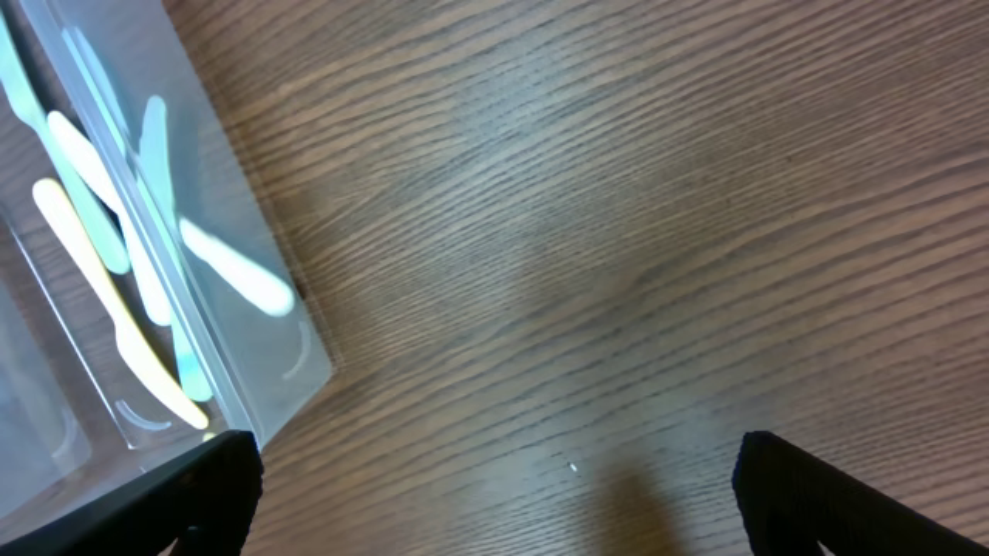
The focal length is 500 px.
Q1. What distance is the white plastic utensil at [53, 203] from the robot's fingertips?
A1. About 33.6 centimeters.

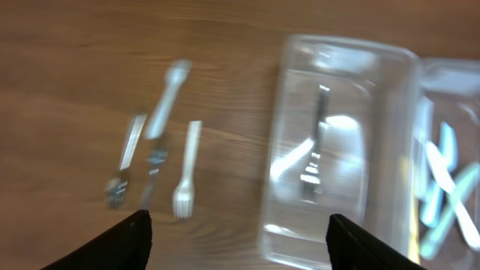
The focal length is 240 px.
Q2. What distance is the white plastic utensil at [177, 72] from the robot's fingertips?
A2. About 40.4 centimeters.

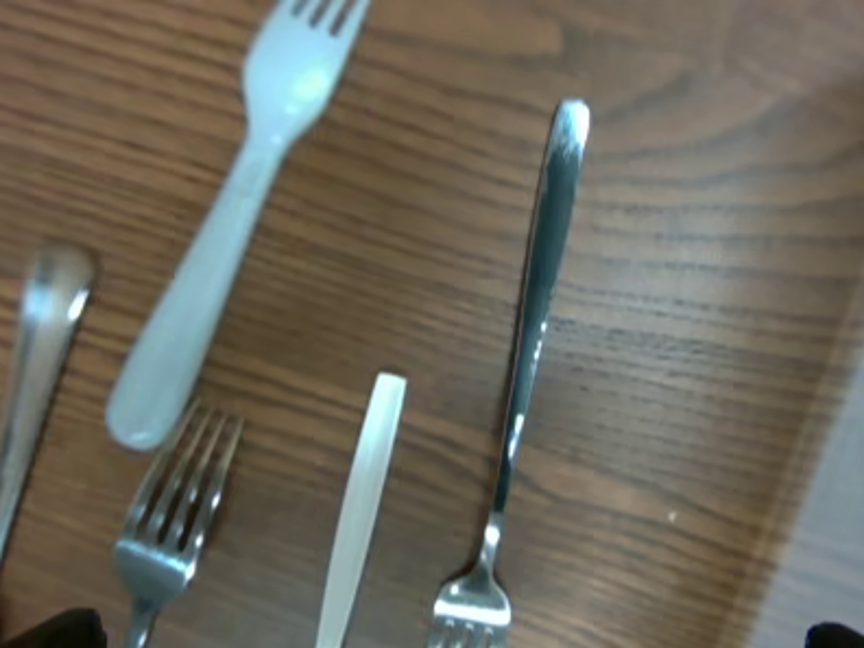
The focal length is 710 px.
Q3. What distance is the white plastic utensil at [302, 46] from the robot's fingertips?
A3. About 17.5 centimeters.

